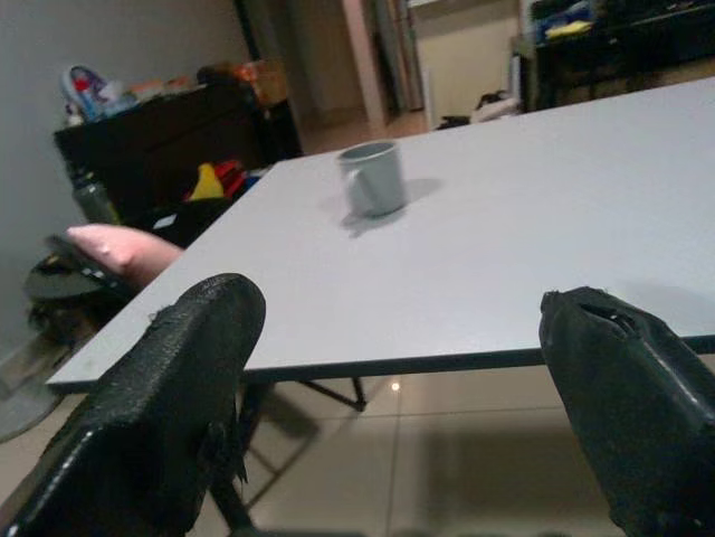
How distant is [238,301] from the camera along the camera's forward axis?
3.56 inches

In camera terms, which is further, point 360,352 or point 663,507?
point 360,352

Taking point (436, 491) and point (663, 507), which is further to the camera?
point (436, 491)

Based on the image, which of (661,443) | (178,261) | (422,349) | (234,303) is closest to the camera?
(661,443)

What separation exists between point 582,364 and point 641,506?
0.024m

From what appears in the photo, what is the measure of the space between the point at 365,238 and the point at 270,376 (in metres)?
0.213

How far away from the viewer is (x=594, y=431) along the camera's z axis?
3.13 inches

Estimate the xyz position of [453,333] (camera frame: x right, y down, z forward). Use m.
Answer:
(0.068, 0.049, 0.338)

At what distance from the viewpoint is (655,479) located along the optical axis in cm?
6.6

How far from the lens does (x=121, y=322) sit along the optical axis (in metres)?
0.486

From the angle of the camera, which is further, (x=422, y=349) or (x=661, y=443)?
(x=422, y=349)

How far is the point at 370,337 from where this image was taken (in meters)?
0.359

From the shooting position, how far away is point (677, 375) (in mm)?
64

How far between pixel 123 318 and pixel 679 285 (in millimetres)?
517

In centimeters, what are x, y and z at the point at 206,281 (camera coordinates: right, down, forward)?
(-3.2, 0.3, 9.5)

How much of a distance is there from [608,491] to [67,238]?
3.310 feet

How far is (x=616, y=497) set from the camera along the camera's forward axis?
7.5 centimetres

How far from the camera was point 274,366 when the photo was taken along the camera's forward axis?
0.356m

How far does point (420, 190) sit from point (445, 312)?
0.284 m

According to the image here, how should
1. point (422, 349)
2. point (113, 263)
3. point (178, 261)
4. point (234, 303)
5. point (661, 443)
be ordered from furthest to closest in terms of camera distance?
point (113, 263)
point (178, 261)
point (422, 349)
point (234, 303)
point (661, 443)

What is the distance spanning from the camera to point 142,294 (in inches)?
21.28

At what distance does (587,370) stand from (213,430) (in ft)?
0.212

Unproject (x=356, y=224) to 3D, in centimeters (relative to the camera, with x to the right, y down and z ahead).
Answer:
(-0.6, -5.3, 56.1)
